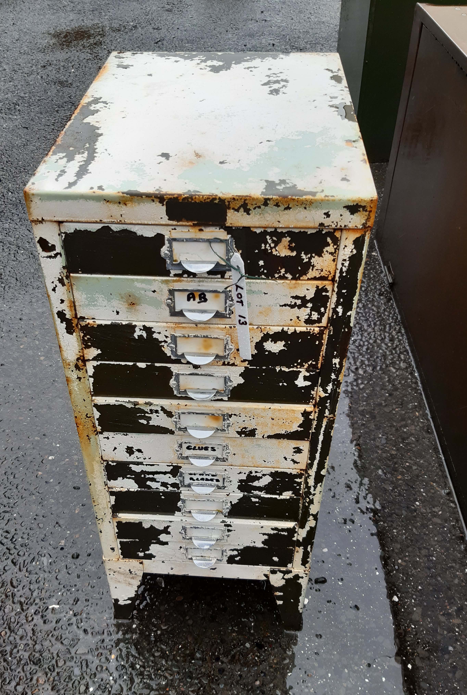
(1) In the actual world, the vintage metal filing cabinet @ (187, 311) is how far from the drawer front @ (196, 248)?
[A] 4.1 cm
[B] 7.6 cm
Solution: B
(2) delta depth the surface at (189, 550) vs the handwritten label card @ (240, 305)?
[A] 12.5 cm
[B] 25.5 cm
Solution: B
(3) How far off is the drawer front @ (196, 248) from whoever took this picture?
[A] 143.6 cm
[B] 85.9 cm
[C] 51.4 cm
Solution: B
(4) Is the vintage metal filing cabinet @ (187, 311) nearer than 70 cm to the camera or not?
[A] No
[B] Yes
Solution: A
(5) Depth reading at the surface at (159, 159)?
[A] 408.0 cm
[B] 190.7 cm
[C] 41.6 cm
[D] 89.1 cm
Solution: D
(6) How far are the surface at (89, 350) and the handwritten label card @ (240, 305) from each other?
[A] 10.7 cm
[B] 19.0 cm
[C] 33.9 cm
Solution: B
